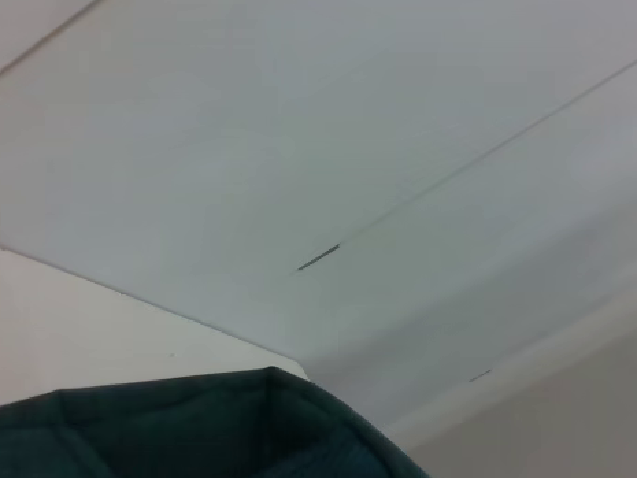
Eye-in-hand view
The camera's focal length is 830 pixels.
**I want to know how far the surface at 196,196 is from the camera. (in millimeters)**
571 millimeters.

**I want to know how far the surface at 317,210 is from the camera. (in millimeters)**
653 millimeters.

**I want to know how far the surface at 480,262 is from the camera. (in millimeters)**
888 millimeters.

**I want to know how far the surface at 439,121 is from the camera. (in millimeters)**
608 millimeters.

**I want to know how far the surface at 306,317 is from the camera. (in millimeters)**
840 millimeters.

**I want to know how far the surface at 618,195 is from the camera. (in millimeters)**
875 millimeters.

